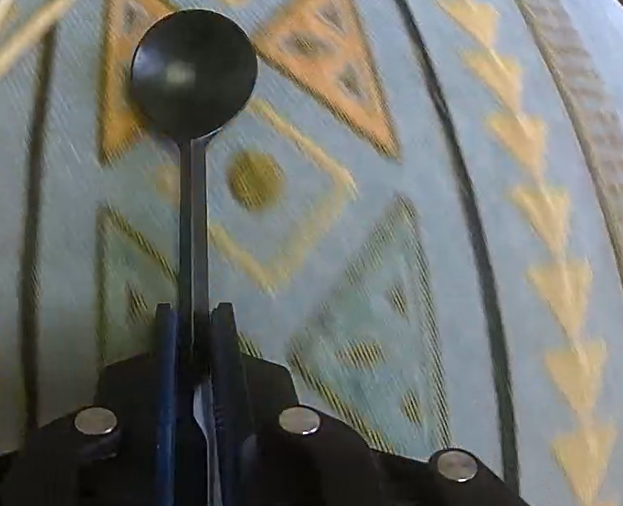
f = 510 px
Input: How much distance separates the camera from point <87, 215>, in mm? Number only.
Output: 134
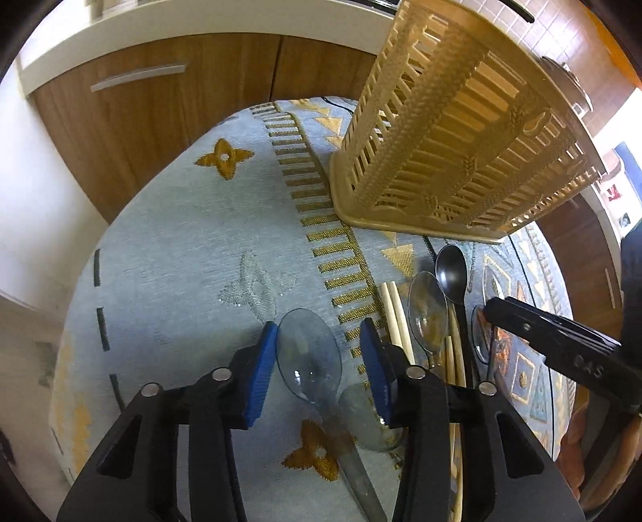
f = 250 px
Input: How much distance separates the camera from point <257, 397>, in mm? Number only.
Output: 79
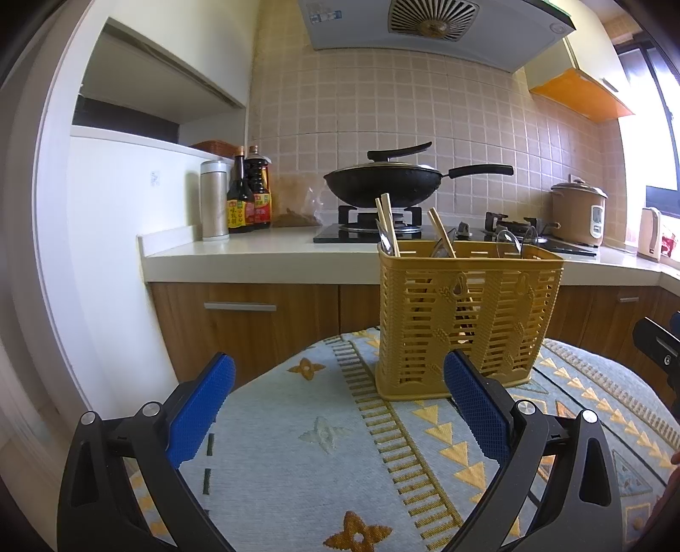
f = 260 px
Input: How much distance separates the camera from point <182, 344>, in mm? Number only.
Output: 482
